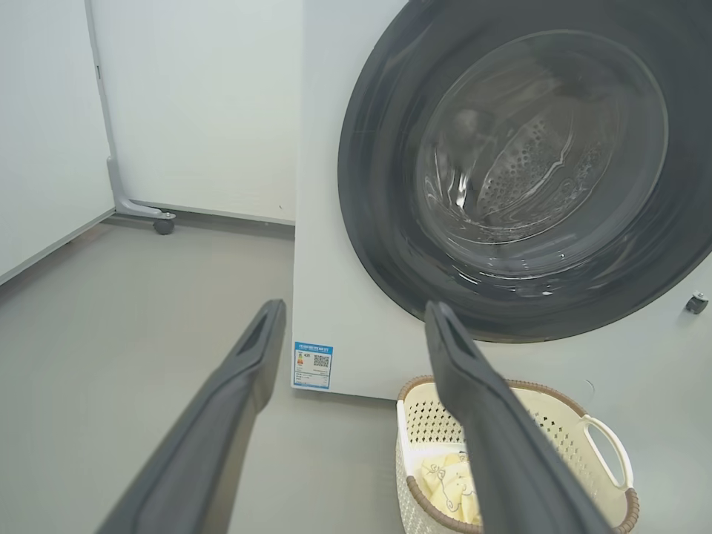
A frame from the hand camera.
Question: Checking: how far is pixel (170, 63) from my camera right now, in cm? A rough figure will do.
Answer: Approximately 95 cm.

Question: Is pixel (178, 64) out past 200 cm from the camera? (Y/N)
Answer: N.

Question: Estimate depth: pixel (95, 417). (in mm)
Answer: Approximately 599 mm.

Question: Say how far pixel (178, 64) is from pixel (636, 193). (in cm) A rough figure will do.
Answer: Approximately 107 cm.

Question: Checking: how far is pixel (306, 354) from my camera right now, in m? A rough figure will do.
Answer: Approximately 0.62 m.

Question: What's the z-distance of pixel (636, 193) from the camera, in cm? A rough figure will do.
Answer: Approximately 46 cm.

